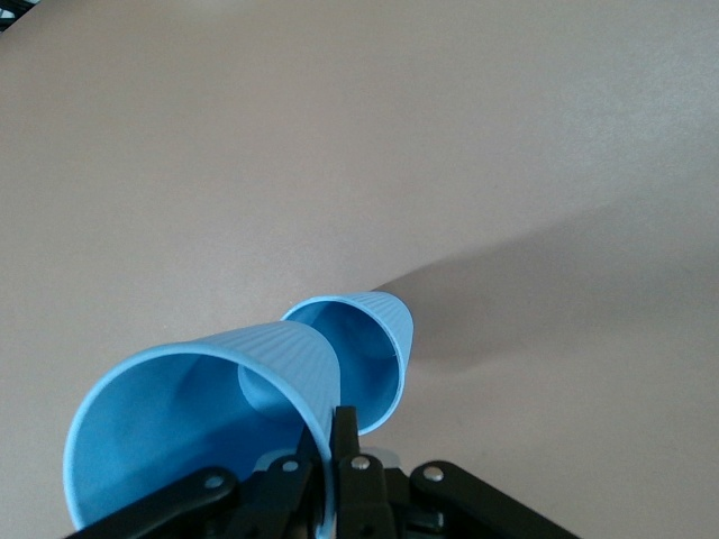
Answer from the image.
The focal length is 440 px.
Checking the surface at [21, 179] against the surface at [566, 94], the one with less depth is the surface at [566, 94].
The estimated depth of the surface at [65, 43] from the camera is 0.403 m.
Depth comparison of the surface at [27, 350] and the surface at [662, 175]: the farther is the surface at [27, 350].
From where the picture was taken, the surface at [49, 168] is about 0.421 m away.
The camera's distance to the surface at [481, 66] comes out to 0.305 m.
